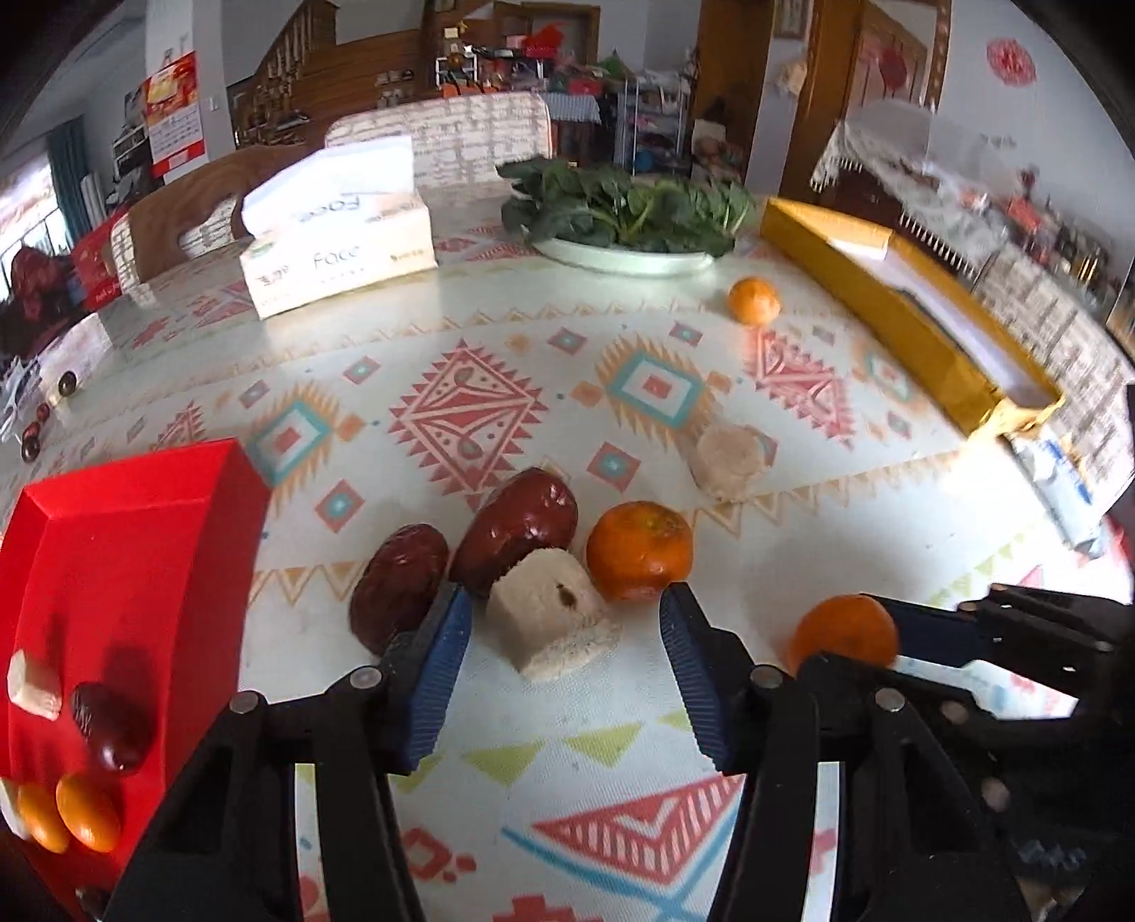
Question: Between the pale cut chunk at x=545, y=609 and the tangerine at x=640, y=545, how far is it? Roughly is fine.
Answer: around 3 centimetres

Question: Does the tangerine at x=640, y=545 measure less than 2 centimetres from side to side? Write 1 for yes and 0 for no.
Answer: 0

Question: What's the depth of the pale cut chunk at x=545, y=609 in this frame? Roughly is fine.
Answer: around 11 centimetres

